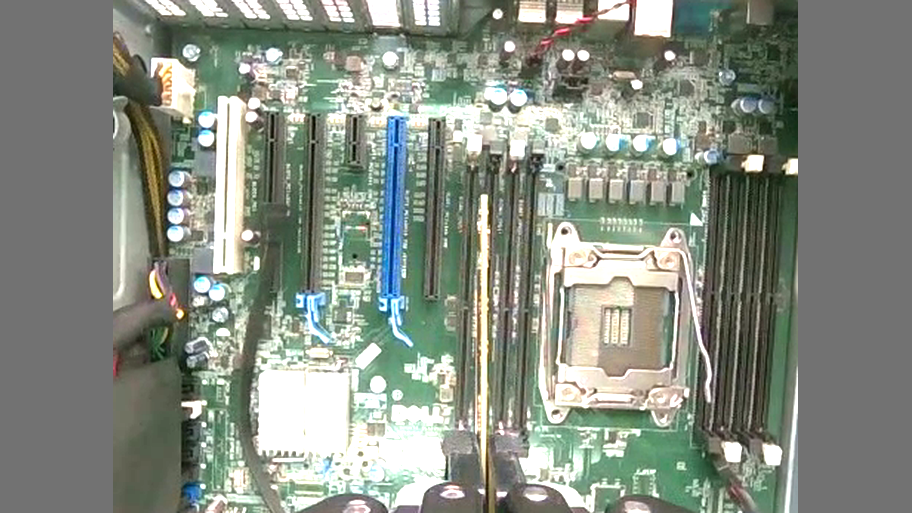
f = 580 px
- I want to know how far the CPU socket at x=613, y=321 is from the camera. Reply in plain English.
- It's 29.7 cm away.
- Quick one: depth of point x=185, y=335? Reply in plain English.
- Roughly 28.8 cm.
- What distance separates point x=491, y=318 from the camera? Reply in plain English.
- It's roughly 29.6 cm from the lens.
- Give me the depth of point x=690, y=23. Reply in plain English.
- I'd estimate 29.5 cm.
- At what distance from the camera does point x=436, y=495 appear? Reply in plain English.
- I'd estimate 10.8 cm.
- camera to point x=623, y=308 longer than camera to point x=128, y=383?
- Yes
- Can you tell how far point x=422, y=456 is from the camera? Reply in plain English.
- It's about 29.8 cm away.
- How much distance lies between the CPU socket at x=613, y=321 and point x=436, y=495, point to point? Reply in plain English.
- Approximately 20.7 cm.
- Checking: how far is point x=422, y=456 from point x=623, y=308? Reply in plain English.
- My estimate is 12.8 cm.
